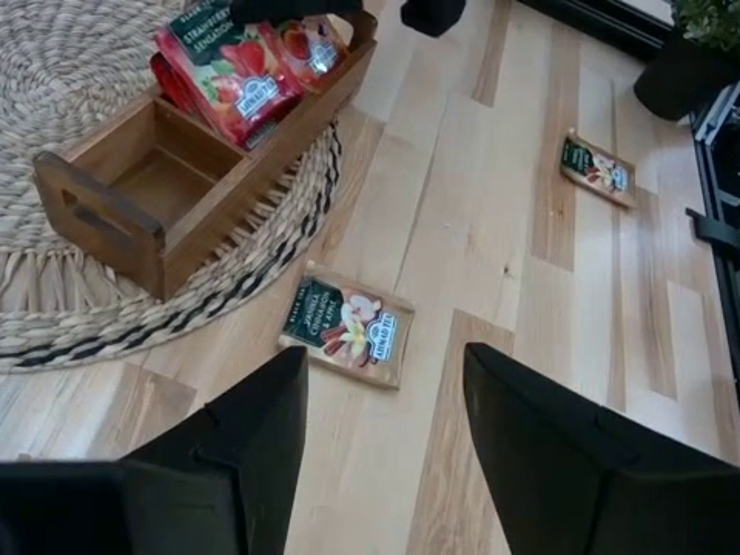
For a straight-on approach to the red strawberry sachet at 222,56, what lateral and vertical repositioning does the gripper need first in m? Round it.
left: 0.08 meters and up: 0.08 meters
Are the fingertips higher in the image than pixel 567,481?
yes
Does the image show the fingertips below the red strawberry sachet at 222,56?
yes
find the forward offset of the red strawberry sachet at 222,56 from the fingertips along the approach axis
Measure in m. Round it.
0.22 meters
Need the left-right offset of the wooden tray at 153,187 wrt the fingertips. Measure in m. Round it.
left: 0.13 meters
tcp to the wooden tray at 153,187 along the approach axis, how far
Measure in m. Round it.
0.21 meters
